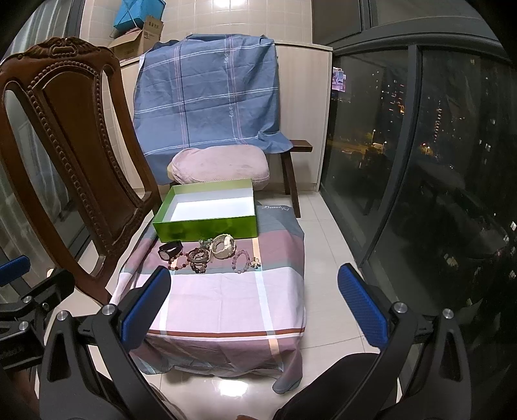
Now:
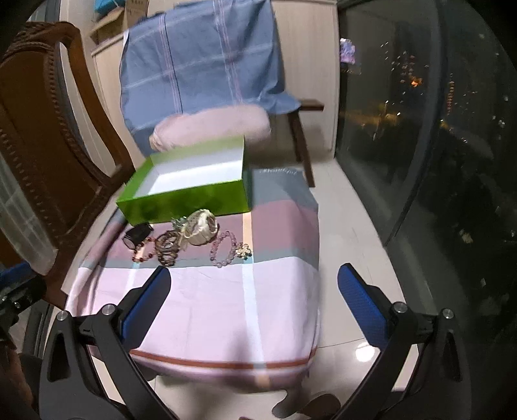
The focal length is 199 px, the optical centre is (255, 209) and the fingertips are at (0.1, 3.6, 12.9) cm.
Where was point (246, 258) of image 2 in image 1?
[257, 267]
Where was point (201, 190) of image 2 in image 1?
[222, 220]
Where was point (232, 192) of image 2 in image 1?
[245, 223]
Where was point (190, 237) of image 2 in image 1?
[217, 253]
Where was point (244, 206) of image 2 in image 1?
[253, 233]
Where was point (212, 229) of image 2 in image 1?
[232, 248]
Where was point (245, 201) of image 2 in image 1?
[254, 230]
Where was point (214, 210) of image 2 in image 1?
[232, 235]
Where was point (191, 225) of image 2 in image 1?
[215, 244]
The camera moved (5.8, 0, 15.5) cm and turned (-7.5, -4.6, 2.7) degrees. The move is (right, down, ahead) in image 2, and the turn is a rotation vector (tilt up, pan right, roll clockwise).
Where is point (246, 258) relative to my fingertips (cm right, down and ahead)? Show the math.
In image 1: (257, 267)
Lens distortion: small
Corrected for the turn = (257, 267) rotated by (7.5, 4.6, -2.7) degrees = (275, 239)
Parallax in x = 275 - 246 = 29 px
Pixels from centre = 275 - 255 = 20 px
Depth = (focal length · move right - pixels from centre · move ahead) / parallax = (199 · 5.8 - 20 · 15.5) / 29 = (1154.2 - 310) / 29 = 844.2 / 29 = 29.1 cm
Right of the camera = (x - centre x) · depth / focal length = (246 - 255) · 29.1 / 199 = -1.3 cm
Down from the camera = (y - centre y) · depth / focal length = (258 - 209) · 29.1 / 199 = 7.2 cm
From the fingertips = (right, down, depth) - fingertips = (-1.3, 7.2, 29.1) - (0.1, 3.6, 12.9) = (-1.4, 3.6, 16.2) cm
Between the fingers? no
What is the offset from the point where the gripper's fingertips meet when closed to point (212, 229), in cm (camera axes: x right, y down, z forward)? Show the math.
In image 1: (232, 248)
Lens distortion: small
Corrected for the turn = (232, 248) rotated by (7.5, 4.6, -2.7) degrees = (250, 222)
Parallax in x = 250 - 212 = 38 px
Pixels from centre = 250 - 255 = -5 px
Depth = (focal length · move right - pixels from centre · move ahead) / parallax = (199 · 5.8 - (-5) · 15.5) / 38 = (1154.2 - (-77.5)) / 38 = 1231.7 / 38 = 32.4 cm
Right of the camera ≈ -7.2 cm
Down from the camera ≈ 3.3 cm
From the fingertips = (right, down, depth) - fingertips = (-7.2, 3.3, 32.4) - (0.1, 3.6, 12.9) = (-7.3, -0.3, 19.5) cm
Between the fingers? no
